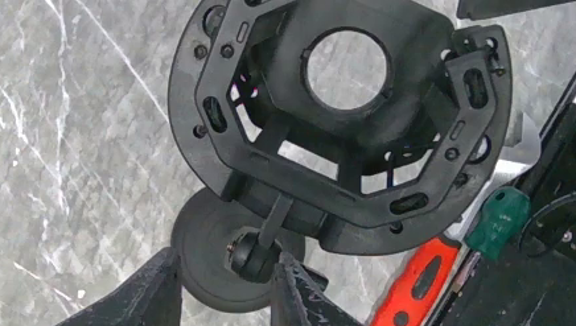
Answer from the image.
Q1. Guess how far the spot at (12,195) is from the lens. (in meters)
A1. 0.456 meters.

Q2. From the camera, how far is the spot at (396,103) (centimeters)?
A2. About 21.1 centimeters from the camera.

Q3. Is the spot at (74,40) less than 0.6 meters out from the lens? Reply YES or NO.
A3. YES.

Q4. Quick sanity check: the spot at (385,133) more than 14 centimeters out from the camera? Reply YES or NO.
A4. YES.

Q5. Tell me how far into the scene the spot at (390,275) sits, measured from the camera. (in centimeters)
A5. Its depth is about 48.2 centimeters.

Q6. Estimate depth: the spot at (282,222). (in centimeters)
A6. About 19.3 centimeters.

